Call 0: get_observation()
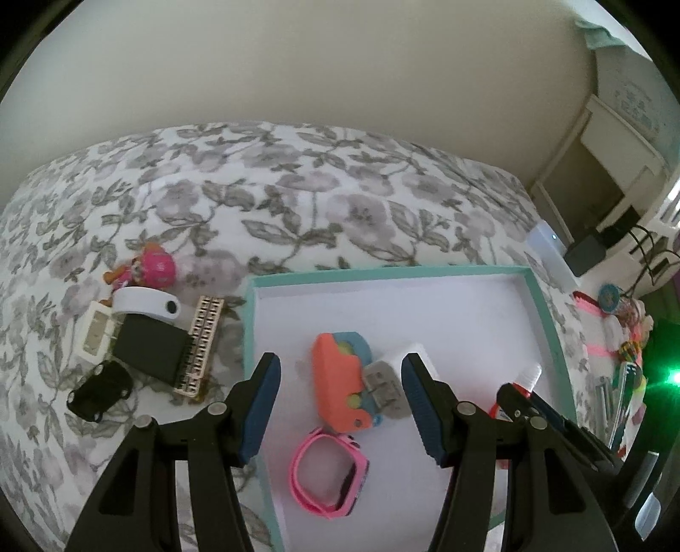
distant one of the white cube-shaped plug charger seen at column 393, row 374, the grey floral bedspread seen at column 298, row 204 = The grey floral bedspread
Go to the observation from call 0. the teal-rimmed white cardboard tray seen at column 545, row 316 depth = 22 centimetres
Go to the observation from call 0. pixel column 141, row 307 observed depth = 14 centimetres
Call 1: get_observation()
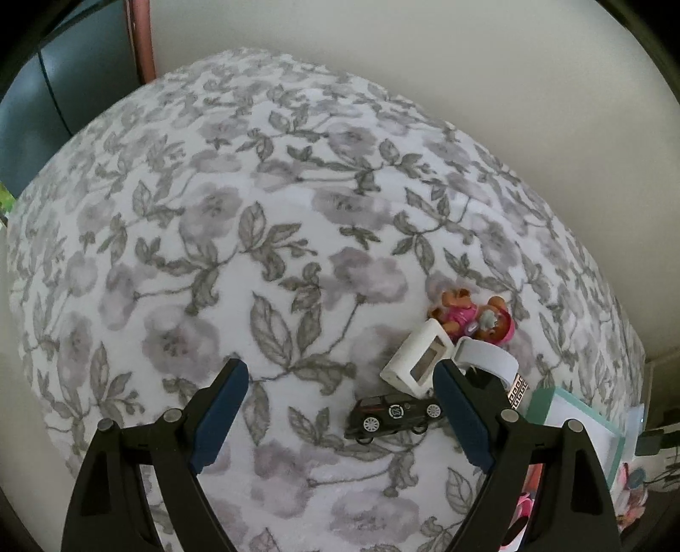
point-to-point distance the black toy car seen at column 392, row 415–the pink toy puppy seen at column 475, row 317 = 11 centimetres
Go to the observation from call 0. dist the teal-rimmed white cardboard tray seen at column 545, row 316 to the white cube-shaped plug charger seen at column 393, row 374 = 20 centimetres
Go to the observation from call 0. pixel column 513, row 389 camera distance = 15 centimetres
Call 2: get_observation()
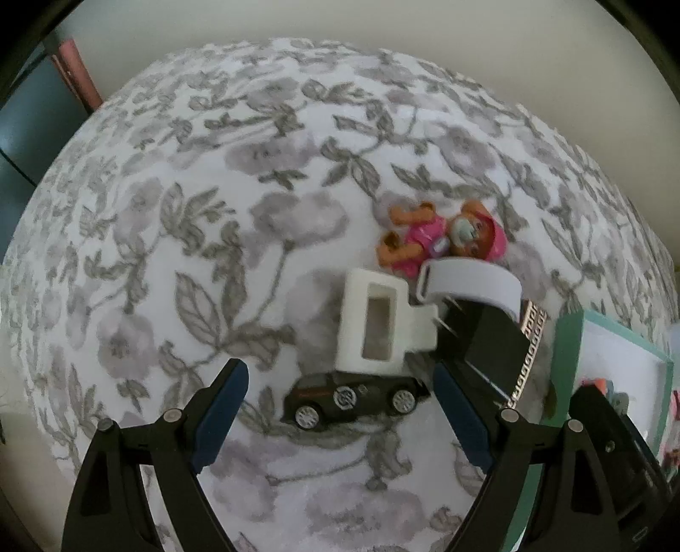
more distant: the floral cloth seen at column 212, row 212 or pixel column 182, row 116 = Pixel column 182, row 116
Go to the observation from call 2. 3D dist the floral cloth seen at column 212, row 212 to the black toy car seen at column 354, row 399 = 16 centimetres
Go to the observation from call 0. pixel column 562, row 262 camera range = 27 centimetres
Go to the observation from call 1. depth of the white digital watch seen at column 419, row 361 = 17 centimetres
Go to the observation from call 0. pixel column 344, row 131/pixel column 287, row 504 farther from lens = Pixel column 344, row 131
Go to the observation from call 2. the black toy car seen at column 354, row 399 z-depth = 11 centimetres
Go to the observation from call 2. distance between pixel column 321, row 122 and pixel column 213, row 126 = 12 centimetres
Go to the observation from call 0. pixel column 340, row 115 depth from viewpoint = 37 centimetres
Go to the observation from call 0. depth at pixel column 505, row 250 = 29 centimetres
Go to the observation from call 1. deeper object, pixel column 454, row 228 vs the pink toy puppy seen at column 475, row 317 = Pixel column 454, row 228
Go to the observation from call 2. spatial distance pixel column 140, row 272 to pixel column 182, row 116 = 20 centimetres
